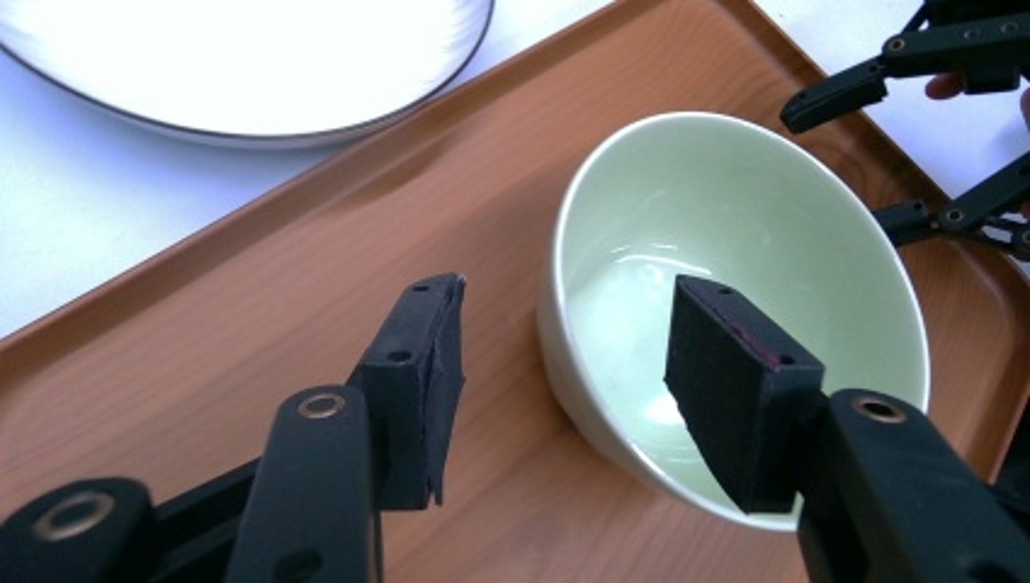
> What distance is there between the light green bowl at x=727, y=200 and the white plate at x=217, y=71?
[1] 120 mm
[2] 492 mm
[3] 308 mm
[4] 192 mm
[4]
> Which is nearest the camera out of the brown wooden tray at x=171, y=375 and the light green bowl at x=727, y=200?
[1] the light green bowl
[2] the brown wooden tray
[2]
